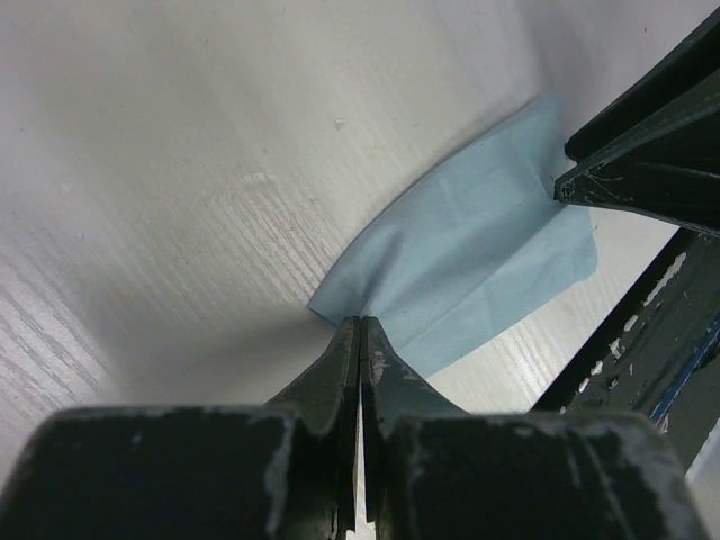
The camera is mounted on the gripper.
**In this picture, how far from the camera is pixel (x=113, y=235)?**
The depth is 4.6 in.

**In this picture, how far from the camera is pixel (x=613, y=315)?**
The depth is 8.8 in.

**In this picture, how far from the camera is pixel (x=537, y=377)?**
The depth is 7.9 in.

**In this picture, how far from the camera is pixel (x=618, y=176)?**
The depth is 6.4 in.

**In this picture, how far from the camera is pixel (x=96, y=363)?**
The depth is 4.6 in.

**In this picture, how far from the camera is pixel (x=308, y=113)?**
The depth is 5.5 in.

